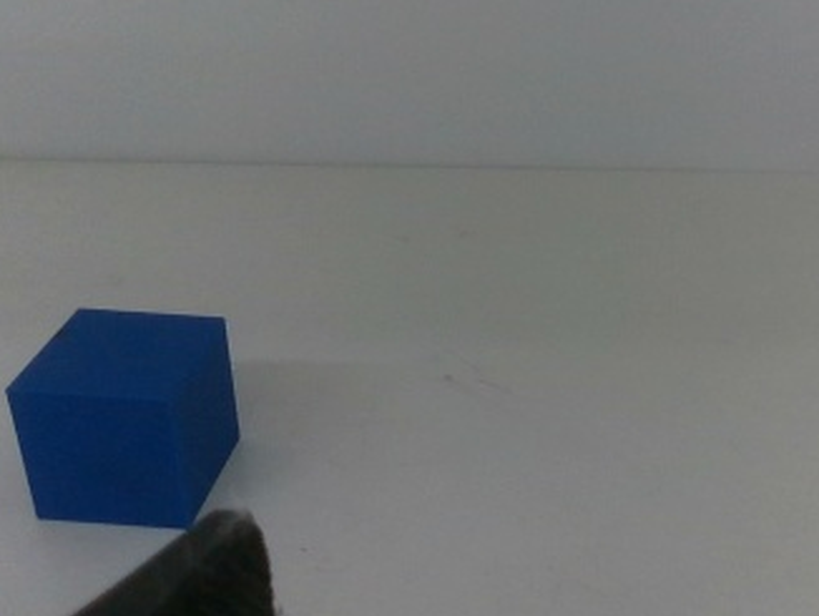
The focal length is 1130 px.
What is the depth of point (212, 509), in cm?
37.8
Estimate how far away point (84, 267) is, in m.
0.528
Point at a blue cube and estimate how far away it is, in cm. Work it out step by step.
Location: (124, 413)
Edges: (12, 410), (238, 426)
Size in the image = sqrt((238 - 12)**2 + (426 - 410)**2) = 227 px
Actual size ~ 7.5 cm
Depth = focal length * actual size / size in the image = 1130 * 7.5 / 227 = 37.3 cm
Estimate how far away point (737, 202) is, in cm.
61.5
